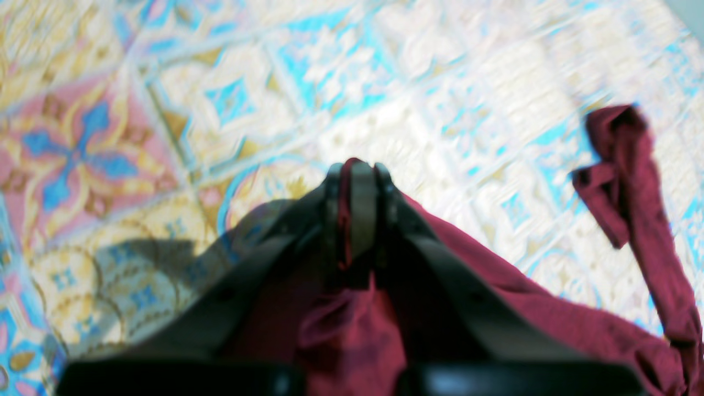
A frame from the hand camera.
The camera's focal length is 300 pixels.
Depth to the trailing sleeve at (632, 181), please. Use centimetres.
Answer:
Depth: 30.2 centimetres.
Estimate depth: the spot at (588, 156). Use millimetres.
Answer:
Depth: 303 millimetres.
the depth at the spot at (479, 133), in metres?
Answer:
0.263 metres from the camera.
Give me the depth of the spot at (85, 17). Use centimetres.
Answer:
Approximately 18.0 centimetres.
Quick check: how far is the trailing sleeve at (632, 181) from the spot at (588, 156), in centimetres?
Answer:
About 5.2 centimetres, straight-line.
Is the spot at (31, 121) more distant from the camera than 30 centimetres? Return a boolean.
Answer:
false
